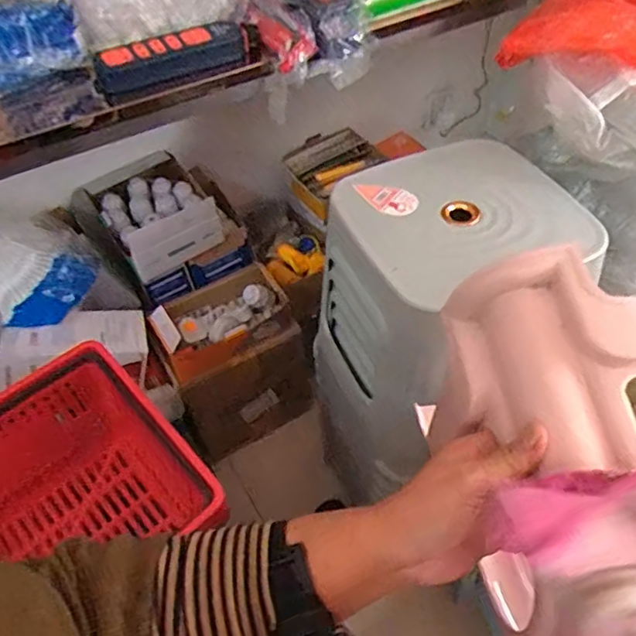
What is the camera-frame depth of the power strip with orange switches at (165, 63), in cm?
71.9
